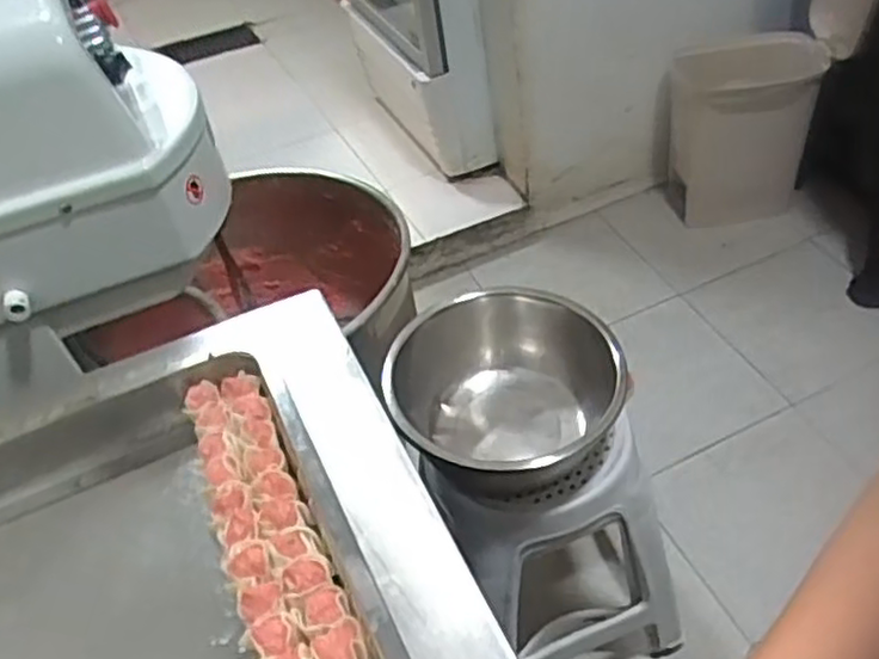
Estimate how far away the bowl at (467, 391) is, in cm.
101.6
